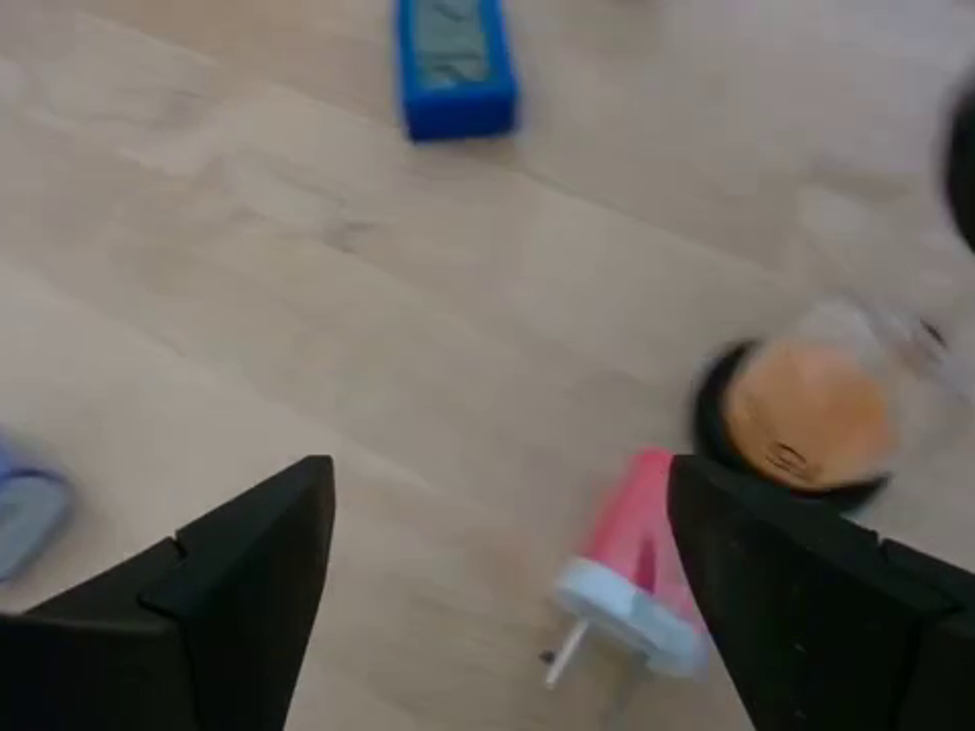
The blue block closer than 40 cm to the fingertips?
Yes.
